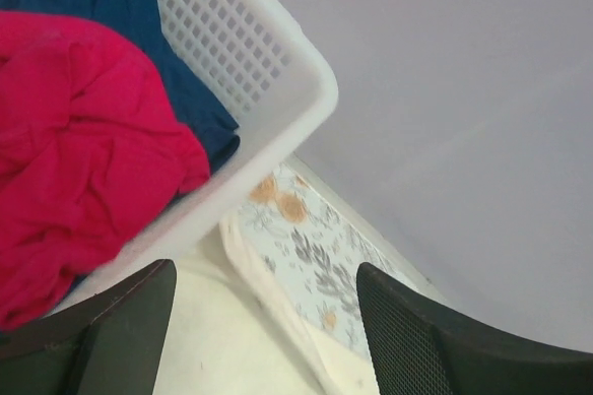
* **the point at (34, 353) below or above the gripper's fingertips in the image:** below
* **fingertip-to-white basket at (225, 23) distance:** 23.9 centimetres
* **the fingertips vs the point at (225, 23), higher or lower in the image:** lower
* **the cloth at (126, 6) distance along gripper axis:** 23.8 centimetres
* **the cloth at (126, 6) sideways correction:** 10.7 centimetres to the left
